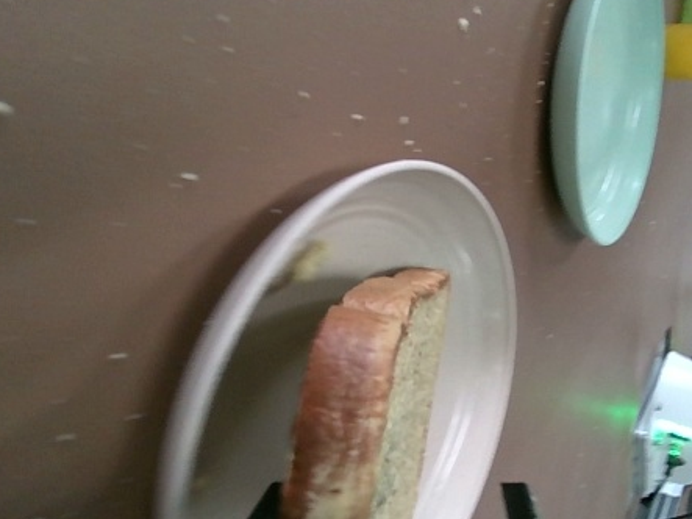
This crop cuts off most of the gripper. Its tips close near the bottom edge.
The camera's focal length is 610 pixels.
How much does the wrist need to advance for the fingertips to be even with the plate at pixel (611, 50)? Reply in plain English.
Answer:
The plate at pixel (611, 50) is 11.5 in ahead.
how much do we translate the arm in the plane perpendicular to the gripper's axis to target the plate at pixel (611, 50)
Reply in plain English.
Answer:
Correction is 5.3 in to the right and 8.1 in up.
